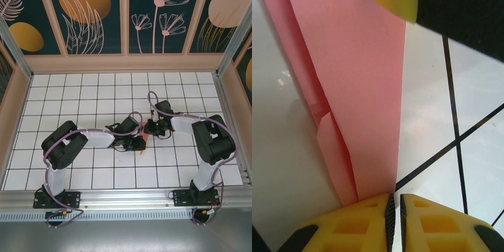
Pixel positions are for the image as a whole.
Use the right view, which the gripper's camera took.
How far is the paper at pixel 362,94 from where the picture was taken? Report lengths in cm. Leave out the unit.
7.6
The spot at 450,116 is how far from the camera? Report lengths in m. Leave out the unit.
0.109
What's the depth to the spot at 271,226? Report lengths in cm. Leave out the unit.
6.7
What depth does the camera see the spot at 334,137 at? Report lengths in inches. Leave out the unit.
2.9
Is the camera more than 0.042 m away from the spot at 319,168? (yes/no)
Yes
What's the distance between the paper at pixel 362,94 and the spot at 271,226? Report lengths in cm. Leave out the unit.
5.2
